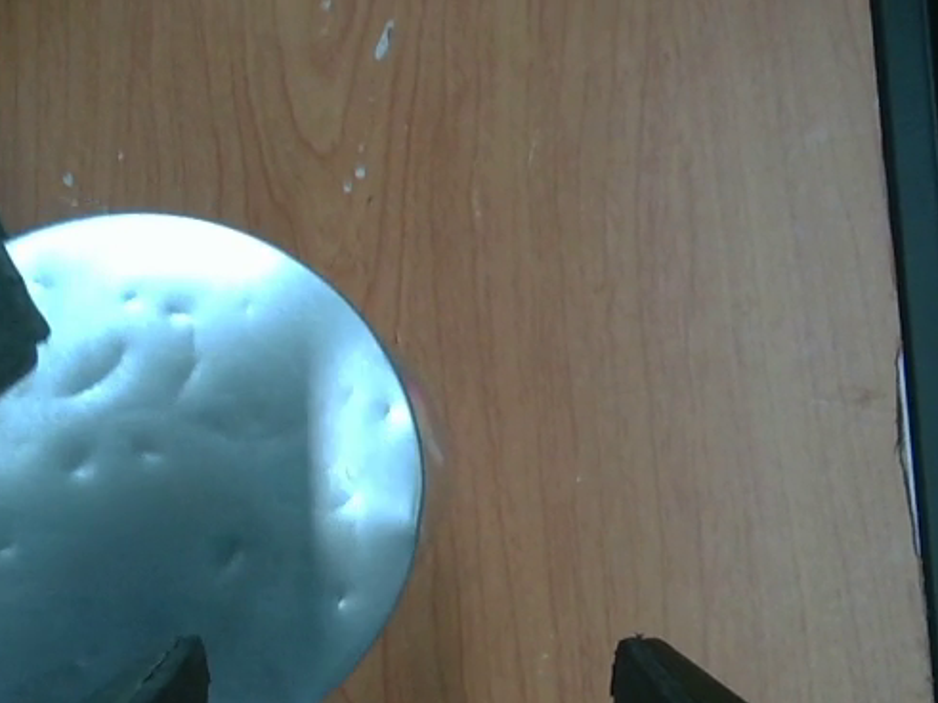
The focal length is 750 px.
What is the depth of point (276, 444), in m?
0.12
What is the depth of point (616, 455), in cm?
17.7
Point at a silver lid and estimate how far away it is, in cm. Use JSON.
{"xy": [199, 468], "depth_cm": 11.5}
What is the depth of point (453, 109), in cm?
18.9
